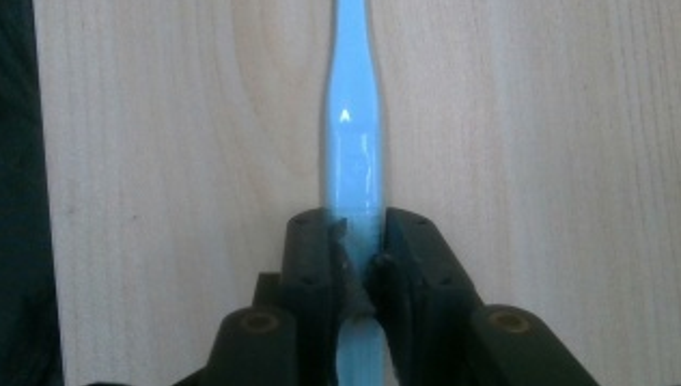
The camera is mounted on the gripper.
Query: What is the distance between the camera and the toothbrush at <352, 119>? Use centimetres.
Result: about 10.3 centimetres
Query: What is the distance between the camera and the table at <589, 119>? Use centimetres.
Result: about 11.6 centimetres
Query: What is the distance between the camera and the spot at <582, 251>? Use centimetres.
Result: about 11.7 centimetres
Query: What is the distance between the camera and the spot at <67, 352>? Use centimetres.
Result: about 11.0 centimetres
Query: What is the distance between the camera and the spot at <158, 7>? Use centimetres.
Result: about 11.1 centimetres
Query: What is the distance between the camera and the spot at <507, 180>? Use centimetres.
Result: about 11.5 centimetres
